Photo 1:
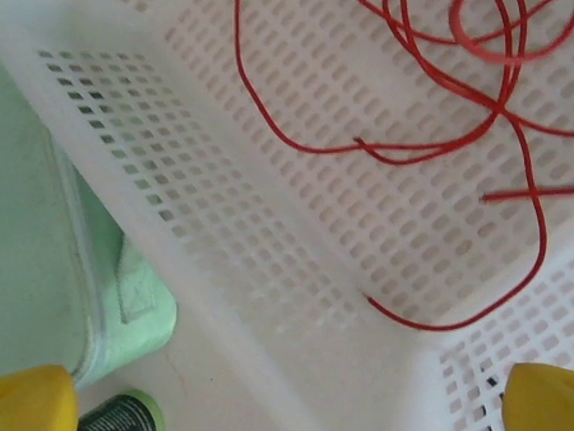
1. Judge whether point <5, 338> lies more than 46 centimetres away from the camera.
No
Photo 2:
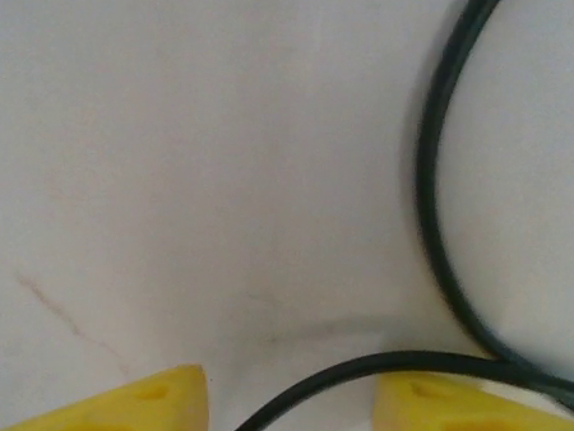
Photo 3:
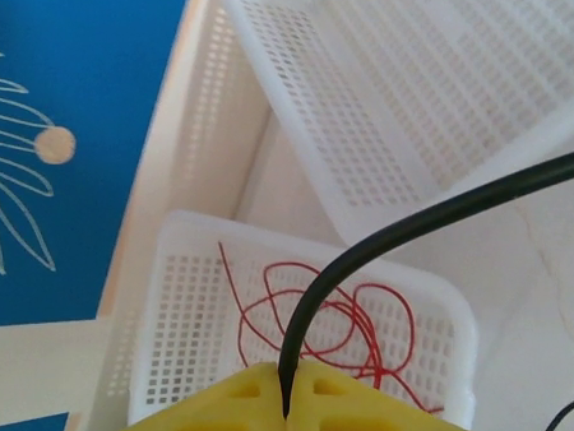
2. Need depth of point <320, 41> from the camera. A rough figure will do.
50 centimetres
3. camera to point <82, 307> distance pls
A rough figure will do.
54 centimetres
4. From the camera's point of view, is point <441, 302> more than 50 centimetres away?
No
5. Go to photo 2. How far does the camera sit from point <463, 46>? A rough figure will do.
6 centimetres
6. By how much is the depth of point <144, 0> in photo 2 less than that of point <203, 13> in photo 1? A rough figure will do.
25 centimetres
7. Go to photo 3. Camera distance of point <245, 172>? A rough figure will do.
61 centimetres
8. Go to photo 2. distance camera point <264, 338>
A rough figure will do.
9 centimetres
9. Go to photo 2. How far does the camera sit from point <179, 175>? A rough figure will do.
8 centimetres
